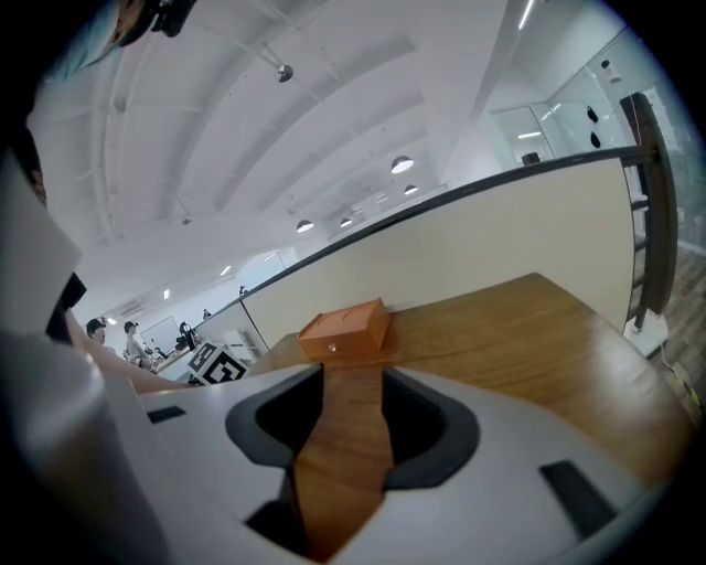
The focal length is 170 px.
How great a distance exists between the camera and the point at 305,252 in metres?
6.21

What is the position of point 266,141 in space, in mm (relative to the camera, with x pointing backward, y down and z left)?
(-2378, -2679, 1678)

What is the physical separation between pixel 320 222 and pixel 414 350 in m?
6.83

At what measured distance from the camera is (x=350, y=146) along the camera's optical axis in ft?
10.84

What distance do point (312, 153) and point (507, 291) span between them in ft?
14.18

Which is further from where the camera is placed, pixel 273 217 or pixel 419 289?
pixel 273 217

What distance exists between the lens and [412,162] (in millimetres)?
3032

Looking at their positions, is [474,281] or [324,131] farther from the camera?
[324,131]

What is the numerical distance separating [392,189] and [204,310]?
28.160ft

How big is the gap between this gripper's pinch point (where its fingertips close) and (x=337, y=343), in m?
0.32

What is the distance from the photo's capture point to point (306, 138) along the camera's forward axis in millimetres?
2692

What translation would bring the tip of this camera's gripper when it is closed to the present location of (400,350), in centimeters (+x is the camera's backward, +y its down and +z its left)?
(-23.3, 9.4, -10.7)

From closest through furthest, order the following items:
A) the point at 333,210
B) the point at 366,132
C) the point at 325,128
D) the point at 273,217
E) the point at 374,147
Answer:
1. the point at 325,128
2. the point at 366,132
3. the point at 374,147
4. the point at 273,217
5. the point at 333,210

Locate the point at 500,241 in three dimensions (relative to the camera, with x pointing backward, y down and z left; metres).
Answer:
(-0.342, -0.107, -0.375)

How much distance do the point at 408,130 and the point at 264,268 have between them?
6856 mm

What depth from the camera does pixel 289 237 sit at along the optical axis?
572.4 centimetres

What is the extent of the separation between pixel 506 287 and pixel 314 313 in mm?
648

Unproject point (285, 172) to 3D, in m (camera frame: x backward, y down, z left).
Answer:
(-3.382, -2.627, 1.660)

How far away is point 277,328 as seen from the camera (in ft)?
2.63

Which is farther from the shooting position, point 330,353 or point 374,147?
point 374,147

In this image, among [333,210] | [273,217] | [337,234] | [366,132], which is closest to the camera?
[366,132]

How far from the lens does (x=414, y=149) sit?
3.92 metres

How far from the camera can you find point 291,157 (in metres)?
3.02

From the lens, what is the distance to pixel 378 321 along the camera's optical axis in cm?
41.3

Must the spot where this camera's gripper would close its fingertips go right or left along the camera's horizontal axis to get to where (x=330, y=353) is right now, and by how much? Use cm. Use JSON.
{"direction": "left", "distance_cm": 5.9}

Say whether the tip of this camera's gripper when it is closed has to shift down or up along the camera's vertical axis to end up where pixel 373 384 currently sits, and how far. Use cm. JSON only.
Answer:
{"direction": "down", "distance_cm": 13.6}

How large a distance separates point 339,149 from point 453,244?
4247 mm
